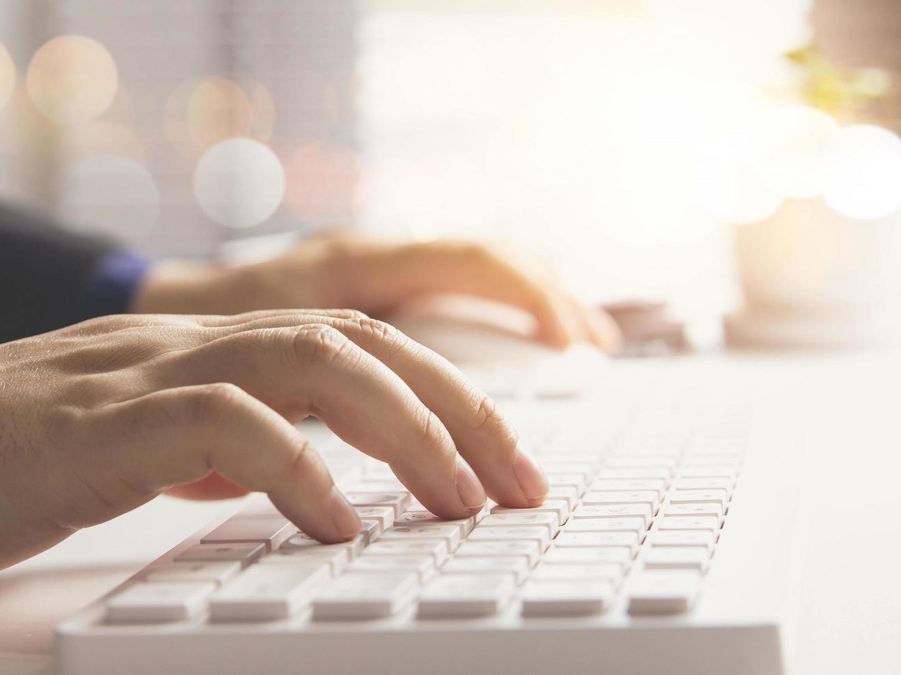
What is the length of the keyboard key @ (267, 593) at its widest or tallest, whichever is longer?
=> 1.8 cm.
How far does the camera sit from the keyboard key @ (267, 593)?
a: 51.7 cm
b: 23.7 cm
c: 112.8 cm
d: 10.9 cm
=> b
